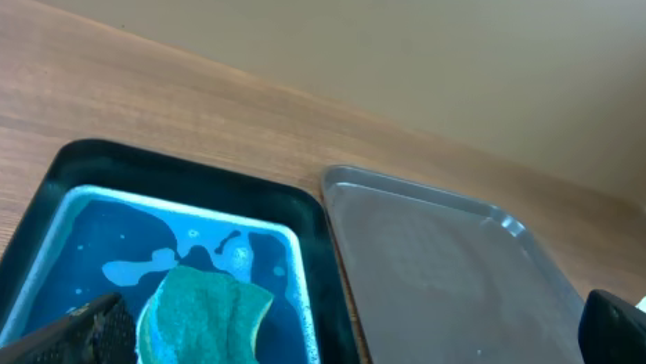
In the photo, the sponge is found to the left of the gripper.
Ignoring sideways offset, the sponge is ahead of the fingertips along the gripper's pointing direction by 0.108 meters.
